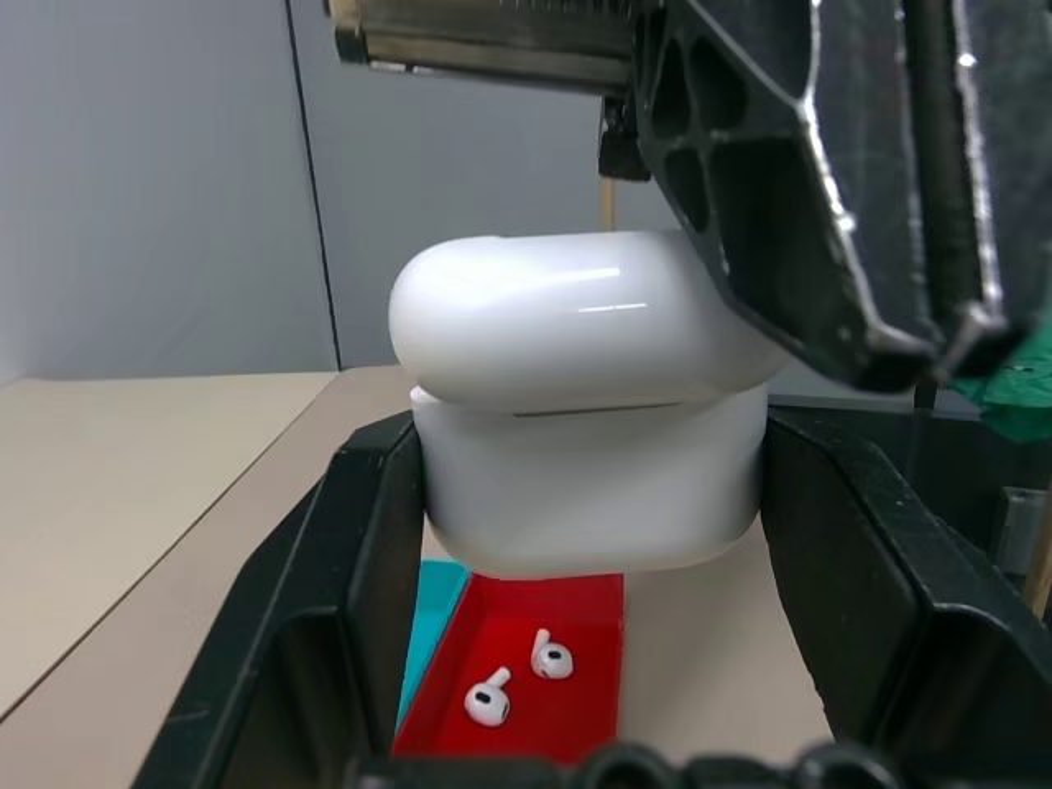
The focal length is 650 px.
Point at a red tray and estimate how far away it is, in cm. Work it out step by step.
Location: (561, 719)
Endpoints: (432, 661), (619, 671)
Apparent size = √((619 - 432)² + (671 - 661)²) = 187 px
Physical size ≈ 8.3 cm
Distance from the camera = focal length × physical size / apparent size = 650 × 8.3 / 187 = 28.9 cm
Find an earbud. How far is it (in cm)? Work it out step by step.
Location: (553, 661)
Endpoints: (534, 645), (567, 675)
Apparent size = √((567 - 534)² + (675 - 645)²) = 45 px
Physical size ≈ 2.0 cm
Distance from the camera = focal length × physical size / apparent size = 650 × 2.0 / 45 = 28.9 cm
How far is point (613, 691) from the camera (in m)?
0.278
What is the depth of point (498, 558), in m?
0.091
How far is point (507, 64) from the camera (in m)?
0.092
